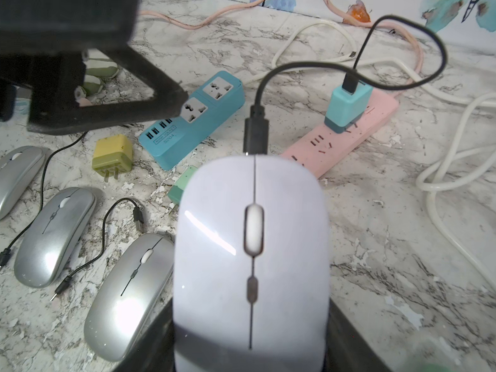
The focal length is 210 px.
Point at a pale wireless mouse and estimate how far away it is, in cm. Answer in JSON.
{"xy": [252, 266], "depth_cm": 6.8}
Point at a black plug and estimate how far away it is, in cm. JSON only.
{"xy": [4, 256], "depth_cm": 25.0}
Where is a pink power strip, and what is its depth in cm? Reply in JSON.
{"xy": [323, 146], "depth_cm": 24.4}
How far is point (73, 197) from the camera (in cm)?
25.7
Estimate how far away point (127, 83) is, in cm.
37.3
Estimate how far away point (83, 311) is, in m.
0.221
